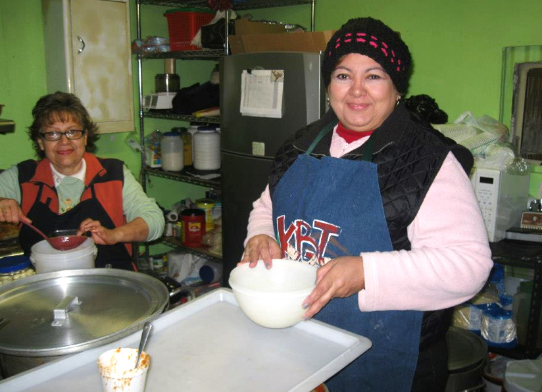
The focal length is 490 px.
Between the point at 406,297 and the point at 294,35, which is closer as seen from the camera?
the point at 406,297

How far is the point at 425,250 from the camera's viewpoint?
3.62 ft

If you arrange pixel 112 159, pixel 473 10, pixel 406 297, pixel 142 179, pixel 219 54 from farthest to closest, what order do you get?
pixel 142 179 → pixel 219 54 → pixel 473 10 → pixel 112 159 → pixel 406 297

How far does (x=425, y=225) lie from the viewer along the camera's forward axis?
3.70ft

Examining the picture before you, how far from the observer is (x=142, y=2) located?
350 cm

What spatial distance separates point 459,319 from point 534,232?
0.55 meters

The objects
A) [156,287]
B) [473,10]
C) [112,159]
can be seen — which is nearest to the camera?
[156,287]

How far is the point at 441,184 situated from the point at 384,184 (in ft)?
0.43

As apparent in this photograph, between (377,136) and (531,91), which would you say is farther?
(531,91)

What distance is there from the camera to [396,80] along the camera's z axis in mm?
1266

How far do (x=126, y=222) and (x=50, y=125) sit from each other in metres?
0.49

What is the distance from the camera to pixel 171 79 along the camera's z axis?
3527 millimetres

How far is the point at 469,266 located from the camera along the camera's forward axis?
42.4 inches

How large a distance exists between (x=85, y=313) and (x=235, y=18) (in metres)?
2.38

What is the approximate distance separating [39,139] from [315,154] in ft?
4.03

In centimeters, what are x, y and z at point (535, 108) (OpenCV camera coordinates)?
(130, -43, 243)

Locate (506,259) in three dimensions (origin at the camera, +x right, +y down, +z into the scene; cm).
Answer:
(101, 27, 212)

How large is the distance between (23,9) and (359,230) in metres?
2.71

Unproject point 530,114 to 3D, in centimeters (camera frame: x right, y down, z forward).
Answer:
(128, -40, 245)

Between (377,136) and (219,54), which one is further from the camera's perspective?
(219,54)

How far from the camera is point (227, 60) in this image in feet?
9.41

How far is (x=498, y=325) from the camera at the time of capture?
2279mm

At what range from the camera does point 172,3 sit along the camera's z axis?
362 cm
